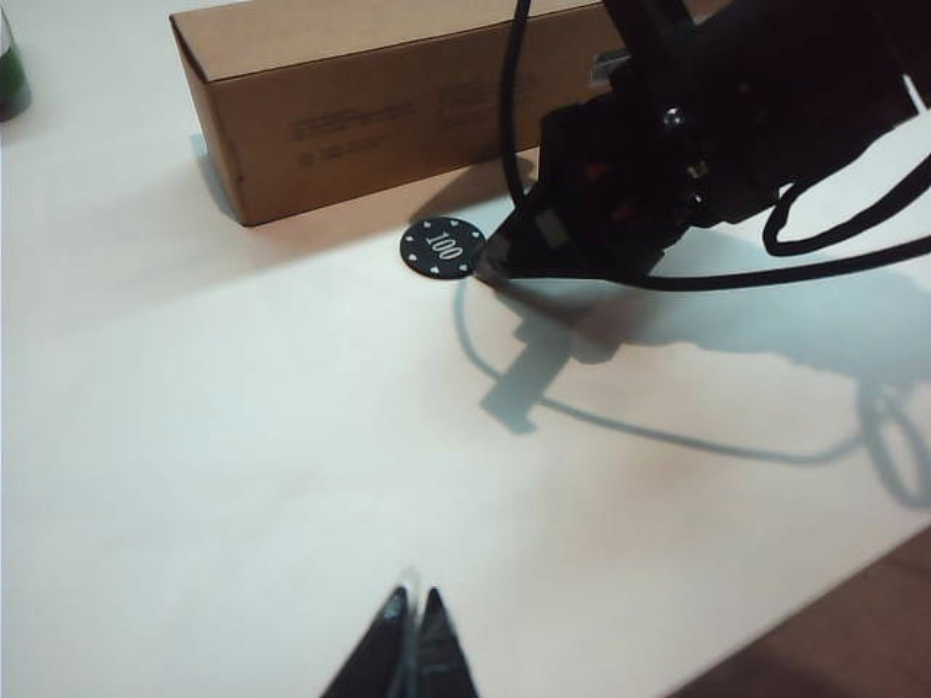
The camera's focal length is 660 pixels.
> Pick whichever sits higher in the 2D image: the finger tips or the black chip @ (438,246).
the black chip @ (438,246)
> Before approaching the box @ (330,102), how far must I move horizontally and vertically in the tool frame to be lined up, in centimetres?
left 5.3 cm, up 3.7 cm
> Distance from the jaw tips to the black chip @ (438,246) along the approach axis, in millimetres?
approximately 211 mm
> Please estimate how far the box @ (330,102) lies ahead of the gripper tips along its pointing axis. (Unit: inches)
approximately 8.7 in
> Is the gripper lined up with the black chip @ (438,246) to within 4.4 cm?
yep
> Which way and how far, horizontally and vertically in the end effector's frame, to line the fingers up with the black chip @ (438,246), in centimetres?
left 1.0 cm, down 2.1 cm
